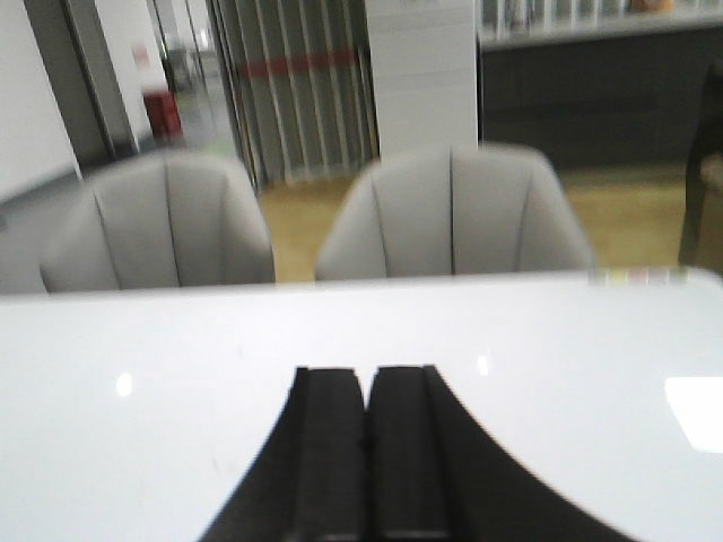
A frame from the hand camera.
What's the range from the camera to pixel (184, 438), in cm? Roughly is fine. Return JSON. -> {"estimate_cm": 62}
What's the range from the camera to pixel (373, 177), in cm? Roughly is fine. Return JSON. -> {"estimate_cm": 105}
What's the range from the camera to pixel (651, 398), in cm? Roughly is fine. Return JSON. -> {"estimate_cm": 60}
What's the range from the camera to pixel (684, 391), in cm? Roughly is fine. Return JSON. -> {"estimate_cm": 61}
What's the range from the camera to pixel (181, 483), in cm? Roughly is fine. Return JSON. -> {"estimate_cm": 57}
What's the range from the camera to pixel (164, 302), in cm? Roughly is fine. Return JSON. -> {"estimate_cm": 92}
